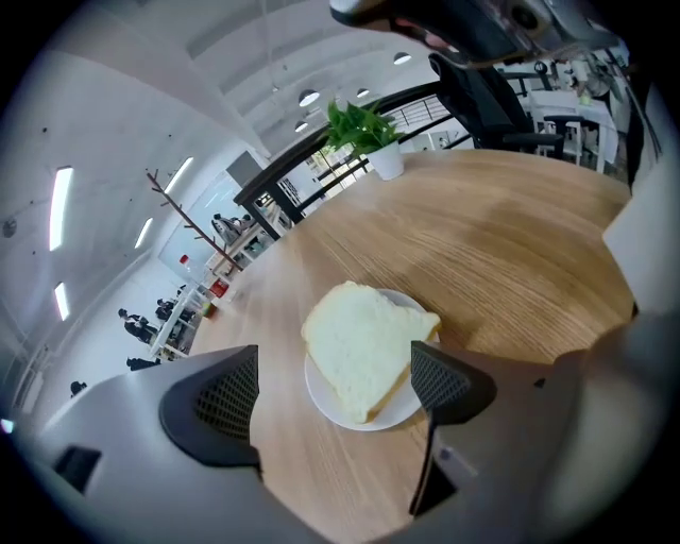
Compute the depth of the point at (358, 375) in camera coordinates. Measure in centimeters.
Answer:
I'd estimate 12.9 cm.
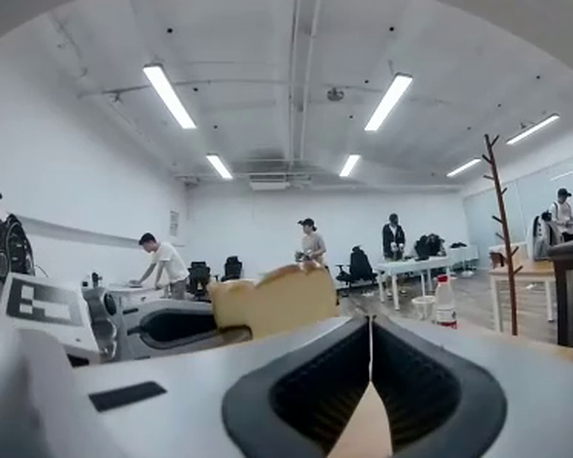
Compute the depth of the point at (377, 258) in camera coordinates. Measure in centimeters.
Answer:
I'd estimate 617.5 cm.
